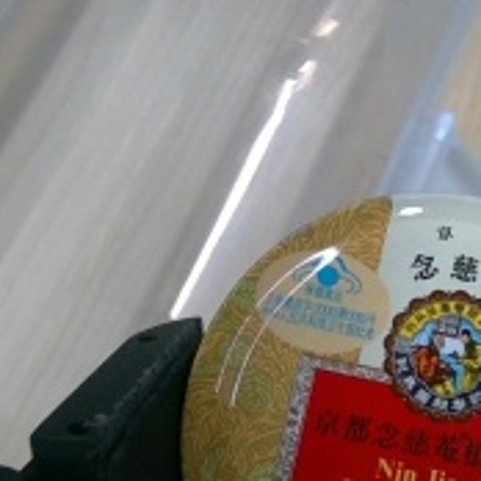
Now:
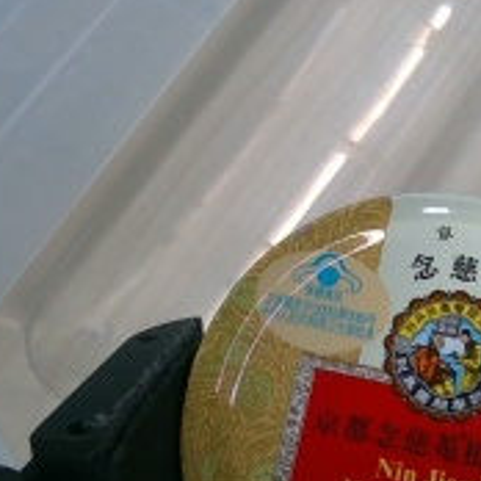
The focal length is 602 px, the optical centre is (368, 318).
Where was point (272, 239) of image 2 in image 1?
[55, 313]
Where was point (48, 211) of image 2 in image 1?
out of view
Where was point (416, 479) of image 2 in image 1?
moved
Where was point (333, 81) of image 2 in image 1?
[98, 147]
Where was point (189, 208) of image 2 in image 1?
out of view
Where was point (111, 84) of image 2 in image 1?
out of view
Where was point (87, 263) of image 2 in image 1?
out of view
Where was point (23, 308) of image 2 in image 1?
out of view
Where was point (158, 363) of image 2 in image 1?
on the gripper
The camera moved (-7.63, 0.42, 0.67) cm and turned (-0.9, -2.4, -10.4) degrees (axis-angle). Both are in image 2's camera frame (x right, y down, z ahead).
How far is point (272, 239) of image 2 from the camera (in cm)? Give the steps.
Match in image 1: (55, 313)
Lens distortion: small
Corrected for the turn = (55, 313) rotated by (0.9, 2.4, 10.4) degrees = (93, 251)
Parallax in x = 93 − 272 = -179 px
Pixels from centre = 93 − 368 = -275 px
Depth = (focal length × move right − pixels from centre × move ahead) / parallax = (602 × (-7.63) − (-275) × 0.67) / (-179) = (-4593.26 − (-184.25)) / (-179) = -4409.01 / (-179) = 24.6 cm
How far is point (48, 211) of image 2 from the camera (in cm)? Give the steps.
Match in image 1: out of view, so can't triangulate
Depth by eye ≈ 24.7 cm
